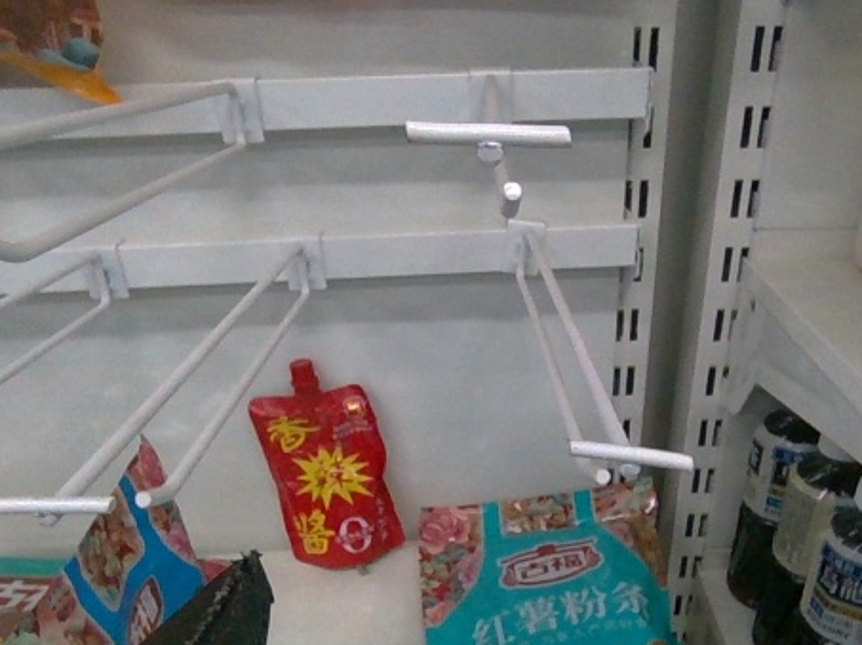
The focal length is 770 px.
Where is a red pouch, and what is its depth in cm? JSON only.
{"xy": [322, 442], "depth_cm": 59.7}
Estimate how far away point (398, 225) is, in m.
0.521
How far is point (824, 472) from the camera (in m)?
0.528
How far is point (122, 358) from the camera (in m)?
0.558
